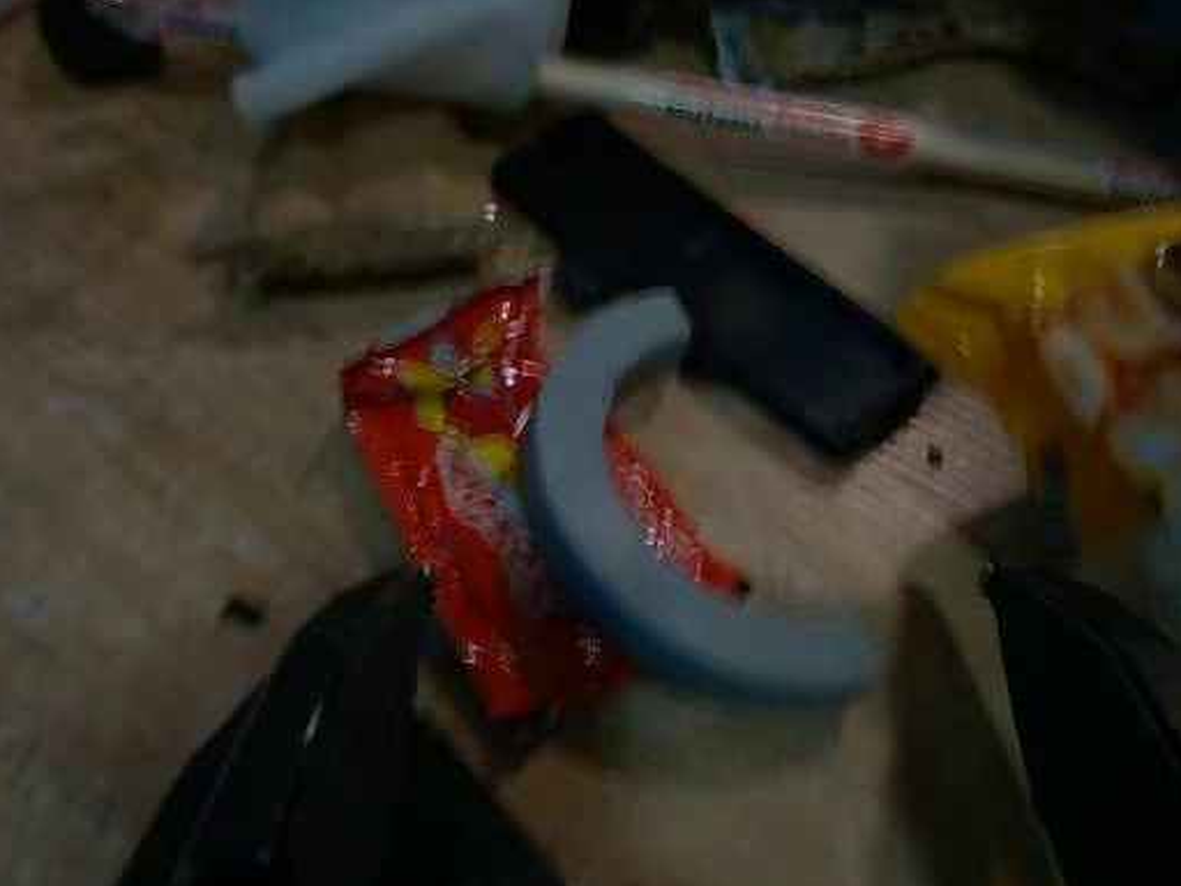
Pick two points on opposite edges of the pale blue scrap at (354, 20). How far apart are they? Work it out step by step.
Real span ~ 7.1 cm
Opposite edges: (224, 20), (568, 20)
Span in pixels = 568 - 224 = 344 px
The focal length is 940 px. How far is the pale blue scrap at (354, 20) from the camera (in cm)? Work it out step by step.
Depth = focal length * real span / span in pixels = 940 * 7.1 / 344 = 19.4 cm
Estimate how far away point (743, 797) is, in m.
0.13
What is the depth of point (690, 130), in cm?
21.4
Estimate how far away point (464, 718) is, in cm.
13.6
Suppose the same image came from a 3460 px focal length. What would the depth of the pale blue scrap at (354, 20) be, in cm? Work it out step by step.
Depth = focal length * real span / span in pixels = 3460 * 7.1 / 344 = 71.4 cm
